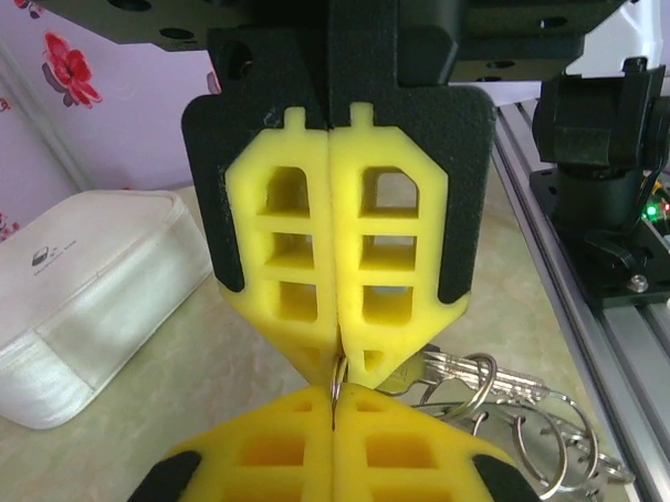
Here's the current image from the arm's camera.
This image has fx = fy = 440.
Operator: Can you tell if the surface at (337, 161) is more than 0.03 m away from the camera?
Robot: yes
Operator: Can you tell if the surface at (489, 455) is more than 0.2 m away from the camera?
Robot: no
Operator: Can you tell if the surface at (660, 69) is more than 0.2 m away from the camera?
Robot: yes
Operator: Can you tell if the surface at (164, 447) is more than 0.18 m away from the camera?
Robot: yes
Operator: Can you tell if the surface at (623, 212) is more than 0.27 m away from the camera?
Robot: yes
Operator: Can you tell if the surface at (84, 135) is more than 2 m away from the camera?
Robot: no
